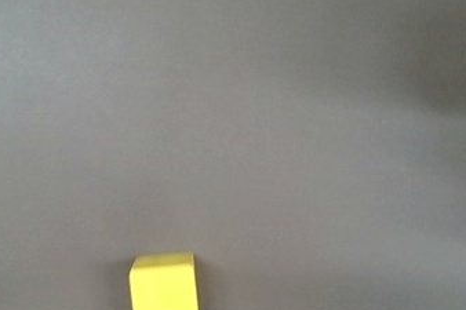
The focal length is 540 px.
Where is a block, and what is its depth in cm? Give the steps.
Position in the image: (163, 279)
Edges: (131, 296), (196, 290)
Apparent span = √((196 − 131)² + (296 − 290)²) = 65 px
True span ≈ 5.1 cm
Depth = focal length × true span ÷ apparent span = 540 × 5.1 ÷ 65 = 42.4 cm
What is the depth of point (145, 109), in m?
0.44
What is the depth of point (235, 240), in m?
0.45
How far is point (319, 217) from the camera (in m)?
0.44
